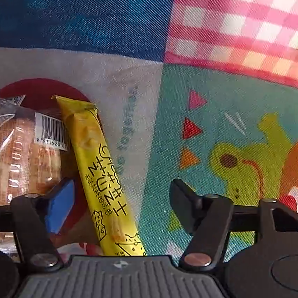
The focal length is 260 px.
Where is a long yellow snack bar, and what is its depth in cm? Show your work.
Location: (98, 162)
Edges: (81, 182), (115, 170)
Size in the image = sqrt((115 - 81)**2 + (182 - 170)**2) = 36 px
Physical size ~ 2.4 cm
Depth = focal length * physical size / size in the image = 260 * 2.4 / 36 = 17.3 cm
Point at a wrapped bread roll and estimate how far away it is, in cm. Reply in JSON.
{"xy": [13, 159], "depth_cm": 14.2}
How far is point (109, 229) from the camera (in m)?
0.154
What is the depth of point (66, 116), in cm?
17.2
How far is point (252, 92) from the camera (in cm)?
19.5
